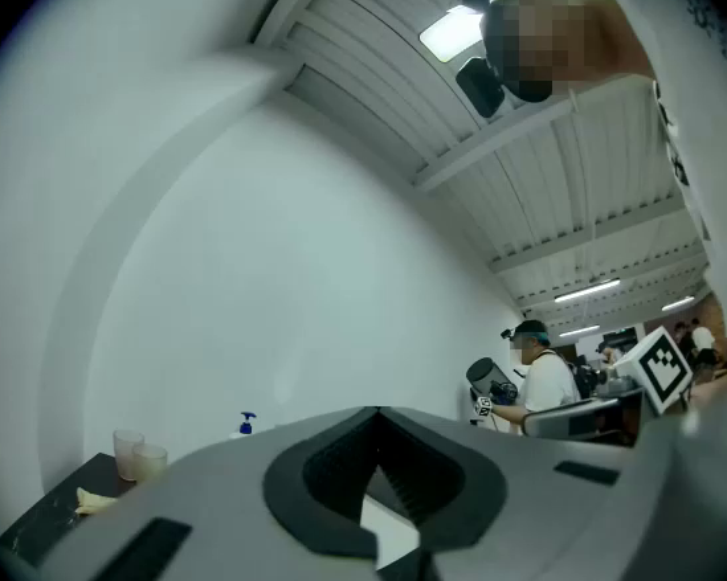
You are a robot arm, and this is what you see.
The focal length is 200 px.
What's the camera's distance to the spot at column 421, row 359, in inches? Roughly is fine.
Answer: Estimated at 40 inches.
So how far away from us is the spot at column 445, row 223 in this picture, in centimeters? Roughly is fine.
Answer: It's about 183 centimeters away.
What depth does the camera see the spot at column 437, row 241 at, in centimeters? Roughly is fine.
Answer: The depth is 158 centimeters.
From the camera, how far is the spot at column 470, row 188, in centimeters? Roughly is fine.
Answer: Depth: 174 centimeters.
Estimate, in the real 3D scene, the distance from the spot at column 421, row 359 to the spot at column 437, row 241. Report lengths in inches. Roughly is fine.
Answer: roughly 40 inches
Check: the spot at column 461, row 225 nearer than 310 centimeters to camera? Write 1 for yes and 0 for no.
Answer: 1
